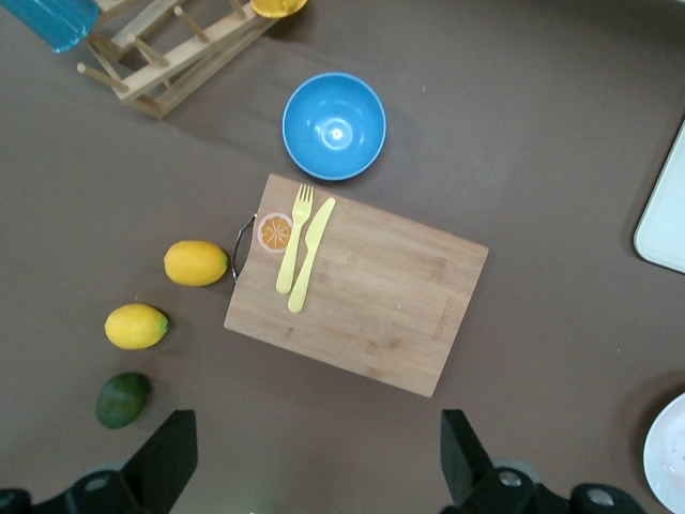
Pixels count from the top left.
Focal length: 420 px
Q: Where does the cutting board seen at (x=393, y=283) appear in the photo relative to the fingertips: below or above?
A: above
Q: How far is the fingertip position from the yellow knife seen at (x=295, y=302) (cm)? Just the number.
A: 44.5
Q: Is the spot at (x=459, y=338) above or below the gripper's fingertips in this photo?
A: above
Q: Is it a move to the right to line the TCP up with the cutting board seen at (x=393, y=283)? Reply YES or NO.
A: YES
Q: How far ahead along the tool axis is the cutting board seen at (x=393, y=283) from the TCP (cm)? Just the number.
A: 43.5
